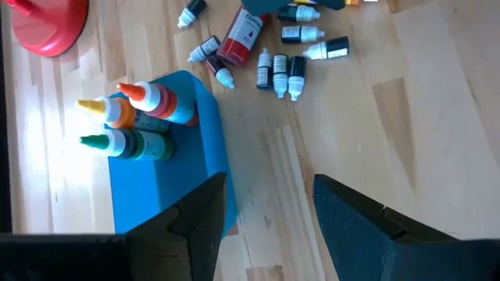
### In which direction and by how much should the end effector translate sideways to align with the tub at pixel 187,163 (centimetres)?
Left: 9.5 centimetres

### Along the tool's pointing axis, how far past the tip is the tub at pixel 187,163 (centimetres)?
20.7 centimetres

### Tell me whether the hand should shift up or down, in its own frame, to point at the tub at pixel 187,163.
Down

